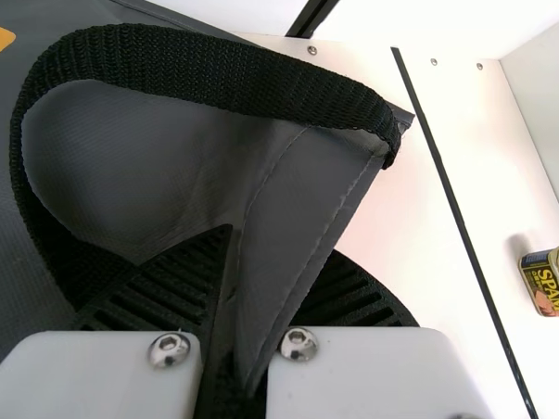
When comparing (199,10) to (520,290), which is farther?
(520,290)

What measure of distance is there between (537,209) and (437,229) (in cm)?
26.9

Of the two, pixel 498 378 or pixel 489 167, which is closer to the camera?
pixel 498 378

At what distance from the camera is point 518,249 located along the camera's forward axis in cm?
56.1

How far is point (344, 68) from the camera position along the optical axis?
49.4 cm

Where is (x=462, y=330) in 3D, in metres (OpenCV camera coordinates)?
(0.231, 0.153, 0.456)

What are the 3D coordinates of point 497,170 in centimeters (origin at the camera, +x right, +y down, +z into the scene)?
(36.2, -6.6, 59.6)

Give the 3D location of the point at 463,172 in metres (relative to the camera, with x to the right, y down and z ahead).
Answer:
(0.283, -0.056, 0.552)

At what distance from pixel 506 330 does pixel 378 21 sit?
0.46 metres

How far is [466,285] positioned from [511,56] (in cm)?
49.7

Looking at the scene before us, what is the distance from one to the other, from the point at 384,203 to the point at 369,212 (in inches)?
1.19

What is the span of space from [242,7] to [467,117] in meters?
0.42

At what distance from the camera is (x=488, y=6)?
524 millimetres

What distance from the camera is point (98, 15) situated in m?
0.31

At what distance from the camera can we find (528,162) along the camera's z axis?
2.139 ft

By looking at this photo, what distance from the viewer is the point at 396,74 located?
0.54m

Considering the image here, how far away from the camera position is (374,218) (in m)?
0.44

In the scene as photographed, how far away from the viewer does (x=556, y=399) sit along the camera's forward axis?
0.50 metres

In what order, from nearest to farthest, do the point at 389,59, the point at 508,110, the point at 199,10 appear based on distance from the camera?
the point at 199,10, the point at 389,59, the point at 508,110

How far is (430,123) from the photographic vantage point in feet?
1.80

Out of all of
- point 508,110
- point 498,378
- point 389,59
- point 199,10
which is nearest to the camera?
point 199,10

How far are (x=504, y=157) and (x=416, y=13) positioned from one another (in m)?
0.30

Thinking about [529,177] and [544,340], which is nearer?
[544,340]
